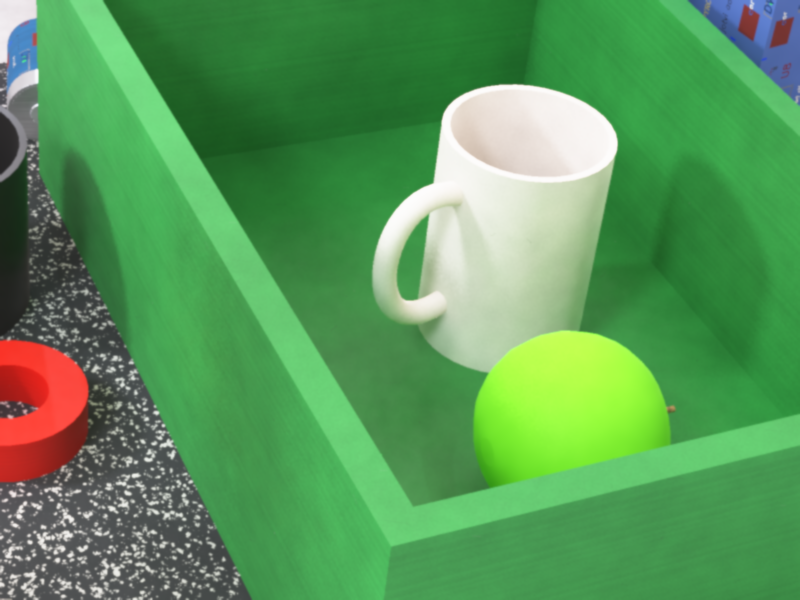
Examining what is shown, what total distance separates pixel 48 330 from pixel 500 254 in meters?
0.194

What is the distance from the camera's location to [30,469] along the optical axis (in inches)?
28.39

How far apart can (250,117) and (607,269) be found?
0.606 ft

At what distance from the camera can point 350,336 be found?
0.808m

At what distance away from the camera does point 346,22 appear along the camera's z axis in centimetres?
88.9

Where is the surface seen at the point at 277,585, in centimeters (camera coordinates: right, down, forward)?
(-4.2, 9.9, 65.6)

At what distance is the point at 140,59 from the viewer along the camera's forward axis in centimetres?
85.4

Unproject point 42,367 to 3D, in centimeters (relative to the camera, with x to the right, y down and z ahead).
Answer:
(-14.1, 2.7, 74.7)

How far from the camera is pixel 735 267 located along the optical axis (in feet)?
2.654

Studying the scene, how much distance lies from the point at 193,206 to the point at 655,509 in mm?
199

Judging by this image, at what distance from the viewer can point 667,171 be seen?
2.776ft

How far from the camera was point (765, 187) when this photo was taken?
77.8 centimetres

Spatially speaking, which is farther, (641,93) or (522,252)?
(641,93)

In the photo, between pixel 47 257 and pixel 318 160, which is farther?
pixel 318 160

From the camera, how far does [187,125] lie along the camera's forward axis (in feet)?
2.911

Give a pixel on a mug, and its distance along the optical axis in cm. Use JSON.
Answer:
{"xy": [503, 224], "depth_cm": 75.2}

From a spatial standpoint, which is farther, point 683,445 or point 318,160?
point 318,160

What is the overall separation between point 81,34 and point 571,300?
22.9 cm
